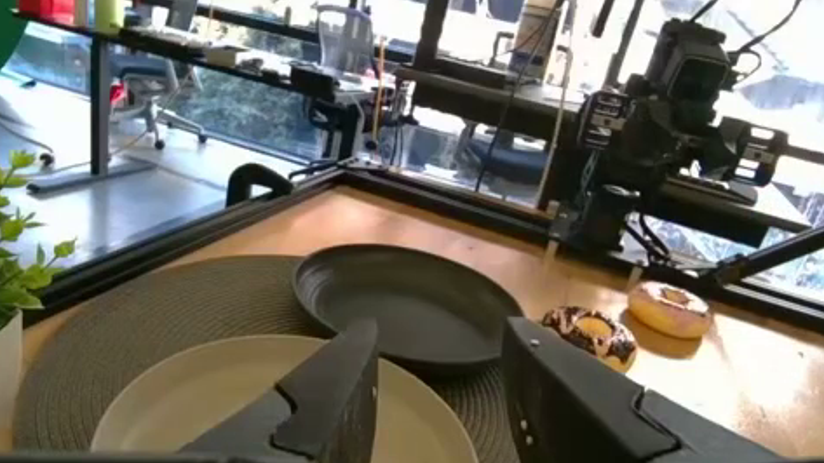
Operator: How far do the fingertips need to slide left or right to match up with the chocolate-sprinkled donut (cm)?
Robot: 15.7 centimetres right
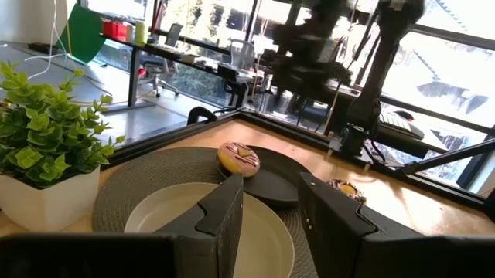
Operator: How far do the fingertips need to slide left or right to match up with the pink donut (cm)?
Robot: 3.3 centimetres left
